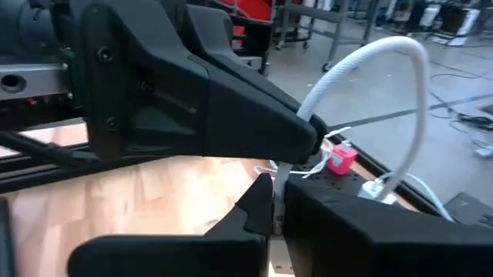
1. Grasp planning: width of the pink plug at (x=344, y=154) in centimeters?
I'd say 3.6 cm.
2. How long would the pink plug at (x=344, y=154) be if I held it up to a ruler in centimeters?
Roughly 5.5 cm.
3. I want to know how far the pink plug at (x=344, y=154) is from the camera. I need it in centimeters.
Roughly 42.0 cm.
4. What's the z-distance of the white plug at (x=372, y=187) from the camera in centimeters?
The depth is 34.7 cm.
